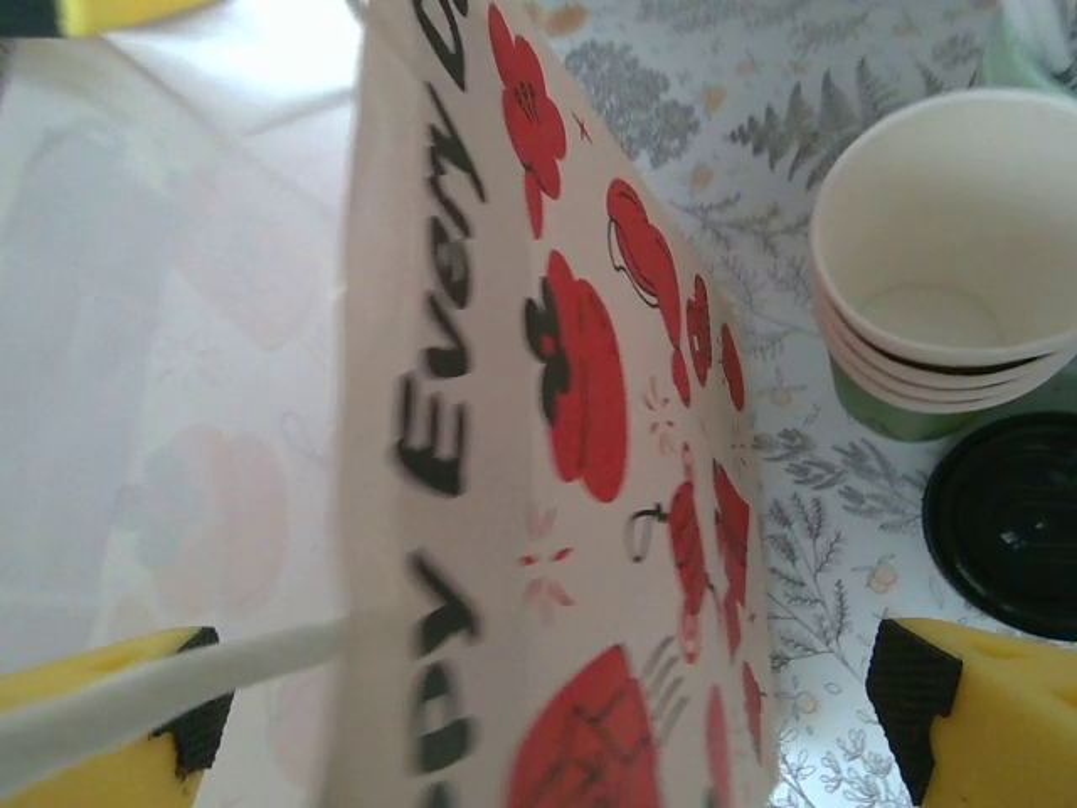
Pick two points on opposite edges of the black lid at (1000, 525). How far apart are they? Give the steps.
Physical size ~ 8.1 cm
Endpoints: (1000, 421), (1000, 620)
Size in the image = 620 - 421 = 199 px
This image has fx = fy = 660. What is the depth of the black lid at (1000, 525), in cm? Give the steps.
Depth = focal length * physical size / size in the image = 660 * 8.1 / 199 = 26.9 cm
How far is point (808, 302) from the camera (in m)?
0.357
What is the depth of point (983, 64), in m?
0.224
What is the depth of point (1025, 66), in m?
0.197
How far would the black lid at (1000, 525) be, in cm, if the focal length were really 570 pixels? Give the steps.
Depth = focal length * physical size / size in the image = 570 * 8.1 / 199 = 23.2 cm
